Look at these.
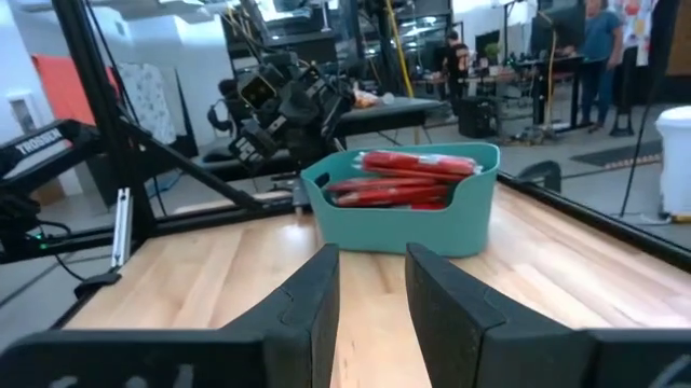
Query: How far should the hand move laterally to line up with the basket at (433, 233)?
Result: right by 10.4 cm
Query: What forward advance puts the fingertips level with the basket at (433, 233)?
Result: 30.6 cm
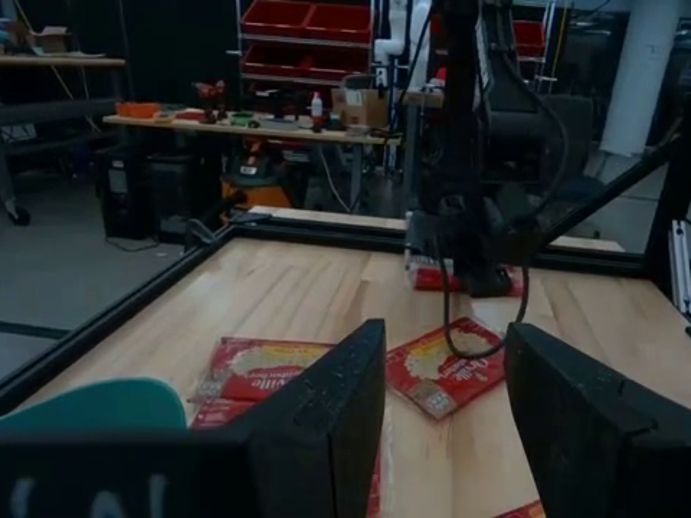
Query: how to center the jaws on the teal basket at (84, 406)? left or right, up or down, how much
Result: left by 20.0 cm, then down by 11.4 cm
